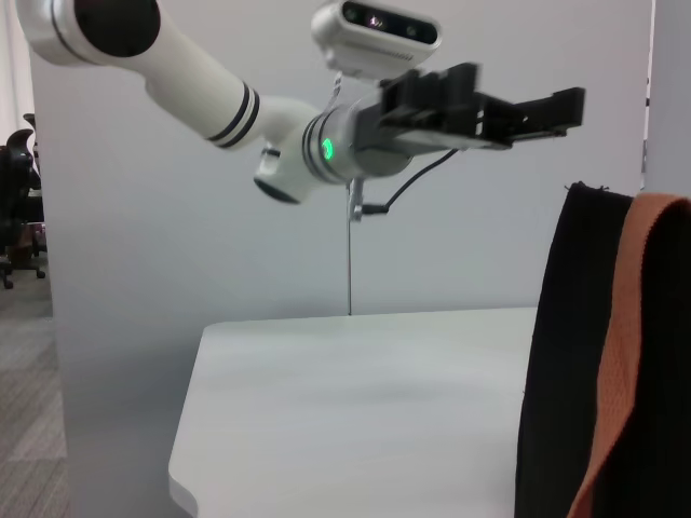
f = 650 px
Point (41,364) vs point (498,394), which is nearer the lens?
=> point (498,394)
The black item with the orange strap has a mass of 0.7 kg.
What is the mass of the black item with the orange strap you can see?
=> Its mass is 0.7 kg.
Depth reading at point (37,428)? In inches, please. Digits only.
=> 82.7
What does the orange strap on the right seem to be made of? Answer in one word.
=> Fabric
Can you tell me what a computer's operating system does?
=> An operating system manages a computer's hardware and lets other programs run on it.
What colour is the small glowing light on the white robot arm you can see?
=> The glowing light is green.
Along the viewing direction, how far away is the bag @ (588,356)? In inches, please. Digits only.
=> 12.5
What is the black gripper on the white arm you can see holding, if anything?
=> Nothing.
